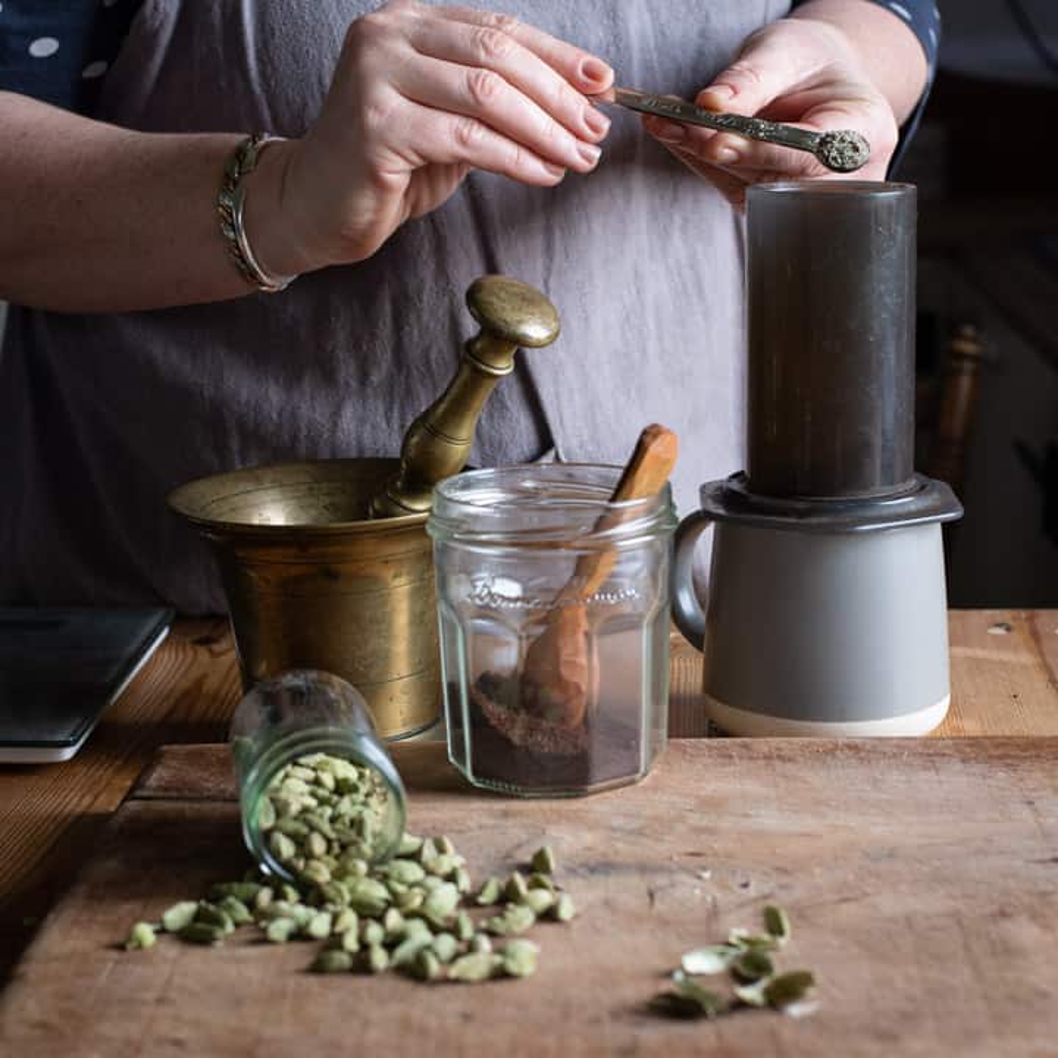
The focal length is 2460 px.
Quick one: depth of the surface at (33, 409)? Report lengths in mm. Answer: 1163 millimetres.
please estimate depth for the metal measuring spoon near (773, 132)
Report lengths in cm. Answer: 94.2 centimetres.
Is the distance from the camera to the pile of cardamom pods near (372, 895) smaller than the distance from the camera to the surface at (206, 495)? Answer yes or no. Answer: Yes.
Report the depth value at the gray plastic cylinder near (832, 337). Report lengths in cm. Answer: 89.5 centimetres.
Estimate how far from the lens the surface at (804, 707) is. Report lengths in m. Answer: 0.917 metres.
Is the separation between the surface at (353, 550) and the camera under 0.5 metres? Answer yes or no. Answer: No.
